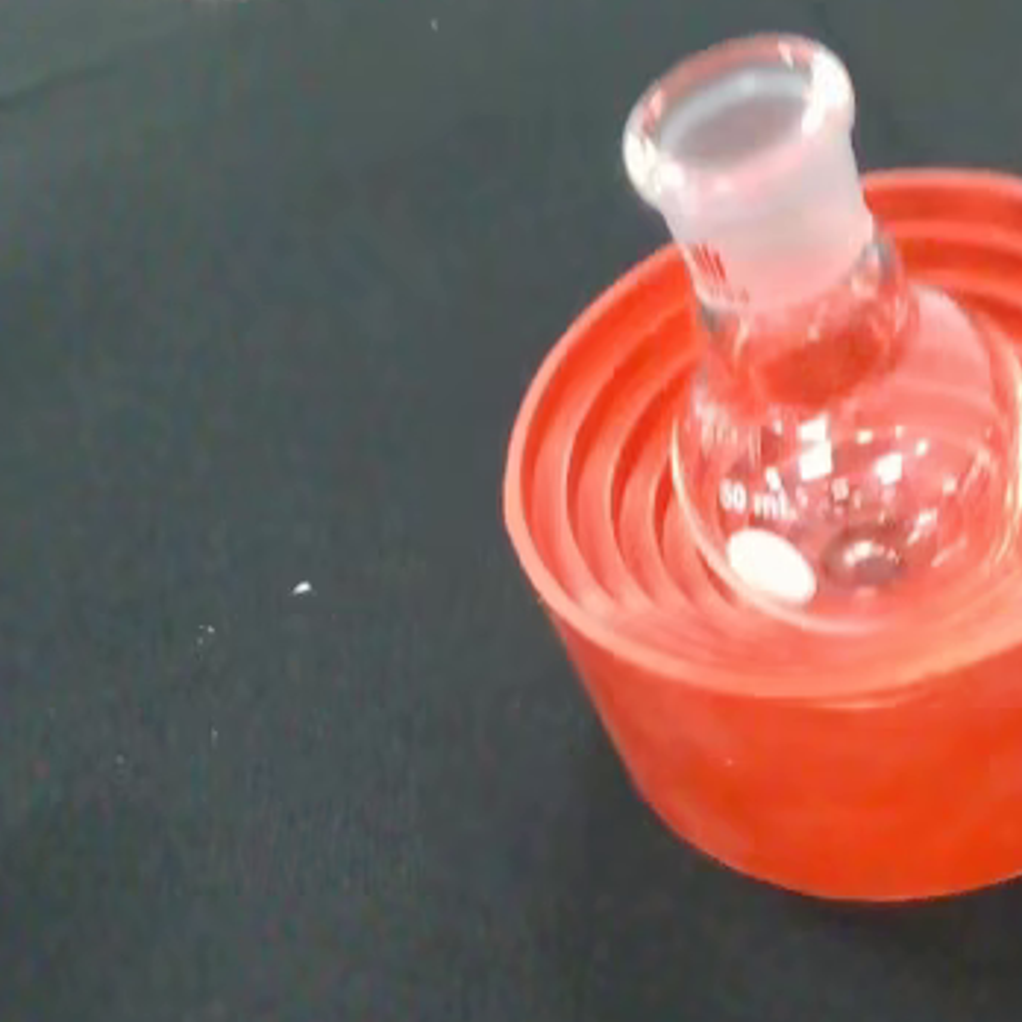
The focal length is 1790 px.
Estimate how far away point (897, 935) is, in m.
0.243
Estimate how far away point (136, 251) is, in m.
0.395
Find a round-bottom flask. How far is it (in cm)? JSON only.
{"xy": [859, 427], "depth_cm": 22.6}
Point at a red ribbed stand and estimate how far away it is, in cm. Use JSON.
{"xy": [938, 756], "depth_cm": 21.9}
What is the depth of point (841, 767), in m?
0.222
